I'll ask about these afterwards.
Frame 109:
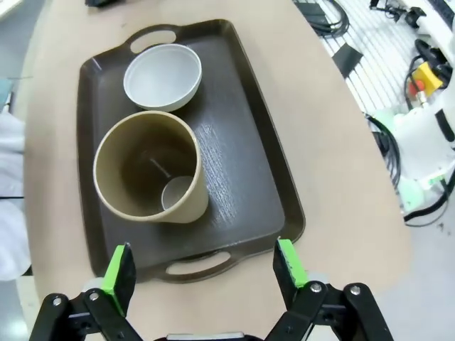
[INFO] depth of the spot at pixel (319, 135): 36.5 cm.
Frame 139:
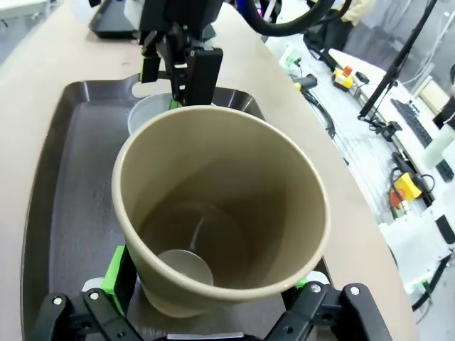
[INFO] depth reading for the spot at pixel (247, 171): 13.6 cm.
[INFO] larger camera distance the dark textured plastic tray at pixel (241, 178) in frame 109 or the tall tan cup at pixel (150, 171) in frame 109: The dark textured plastic tray.
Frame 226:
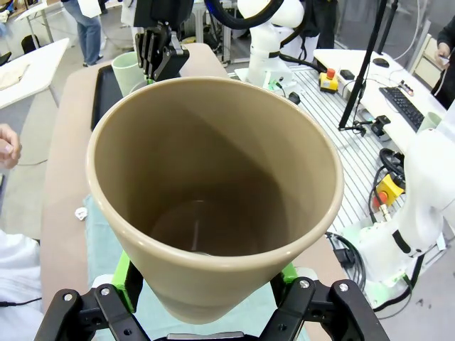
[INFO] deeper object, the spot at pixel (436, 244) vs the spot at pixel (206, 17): The spot at pixel (206, 17).
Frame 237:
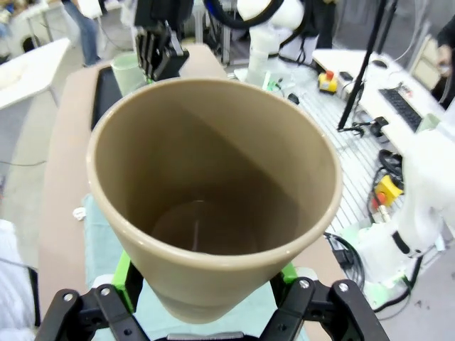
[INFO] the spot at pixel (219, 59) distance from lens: 238.2 cm.
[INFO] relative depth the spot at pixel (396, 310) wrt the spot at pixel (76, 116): -21.0 cm.
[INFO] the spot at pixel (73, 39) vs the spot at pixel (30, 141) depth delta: 121.8 cm.
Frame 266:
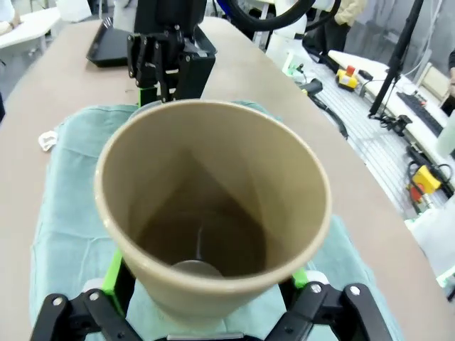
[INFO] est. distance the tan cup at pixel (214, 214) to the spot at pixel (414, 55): 351.1 cm.
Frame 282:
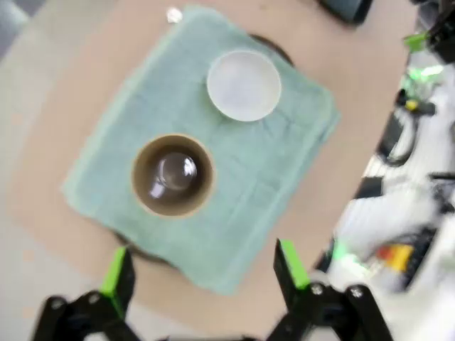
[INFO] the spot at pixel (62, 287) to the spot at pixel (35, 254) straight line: 8.2 cm.
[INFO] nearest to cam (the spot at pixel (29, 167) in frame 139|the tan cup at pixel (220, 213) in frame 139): The tan cup at pixel (220, 213) in frame 139.
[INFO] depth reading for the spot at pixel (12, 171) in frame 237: 161.1 cm.
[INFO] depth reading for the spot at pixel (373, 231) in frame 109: 32.3 cm.
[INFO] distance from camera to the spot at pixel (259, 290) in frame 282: 45.9 cm.
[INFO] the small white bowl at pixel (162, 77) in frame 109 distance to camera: 37.2 cm.
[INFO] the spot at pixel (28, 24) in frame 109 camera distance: 177.6 cm.
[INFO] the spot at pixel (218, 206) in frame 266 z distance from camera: 15.5 cm.
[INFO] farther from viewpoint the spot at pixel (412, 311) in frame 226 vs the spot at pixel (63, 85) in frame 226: The spot at pixel (63, 85) in frame 226.
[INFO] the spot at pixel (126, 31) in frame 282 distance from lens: 39.0 cm.
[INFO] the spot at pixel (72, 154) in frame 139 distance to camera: 26.9 cm.
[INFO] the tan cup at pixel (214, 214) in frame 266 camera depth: 15.9 cm.
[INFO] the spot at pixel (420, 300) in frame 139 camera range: 42.7 cm.
